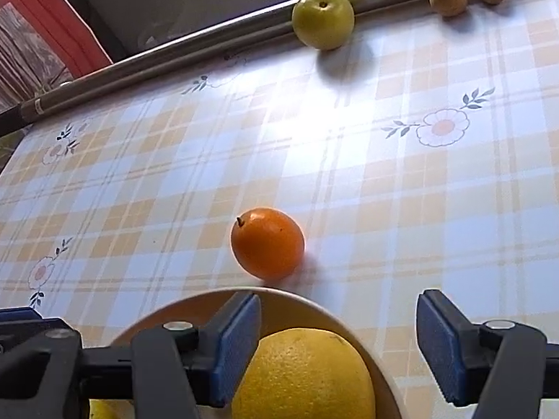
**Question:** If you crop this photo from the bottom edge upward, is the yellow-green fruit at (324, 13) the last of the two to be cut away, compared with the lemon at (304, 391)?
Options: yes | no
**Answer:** yes

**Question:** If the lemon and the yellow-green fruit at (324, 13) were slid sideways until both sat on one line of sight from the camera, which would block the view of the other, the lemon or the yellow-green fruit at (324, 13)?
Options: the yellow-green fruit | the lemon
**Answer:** the lemon

